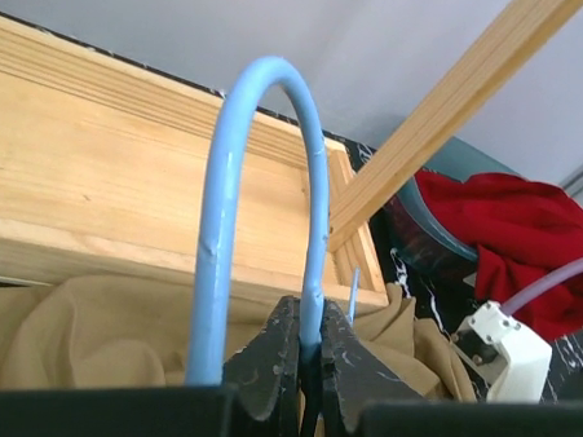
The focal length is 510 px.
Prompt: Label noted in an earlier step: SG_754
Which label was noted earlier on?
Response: SG_754

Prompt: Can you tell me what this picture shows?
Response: A bent light-blue rod stands up close to the camera near a dark gripper, with a wooden frame, tan cloth and red fabric behind it.

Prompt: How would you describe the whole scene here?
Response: A light-blue rod curved into an arch fills the foreground above dark gripper parts. Behind it are a pale wooden frame with a slanted wooden bar and some crumpled tan cloth. On the right there is red fabric by a dark rounded container, along with a white piece that has a pale purple tube attached.

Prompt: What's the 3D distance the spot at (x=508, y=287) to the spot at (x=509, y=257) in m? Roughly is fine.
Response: 0.04

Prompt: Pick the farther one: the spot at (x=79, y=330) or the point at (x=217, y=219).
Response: spot at (x=79, y=330)

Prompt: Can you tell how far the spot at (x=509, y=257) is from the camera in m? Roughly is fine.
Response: 0.56

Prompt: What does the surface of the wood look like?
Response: It is pale with fine visible grain lines.

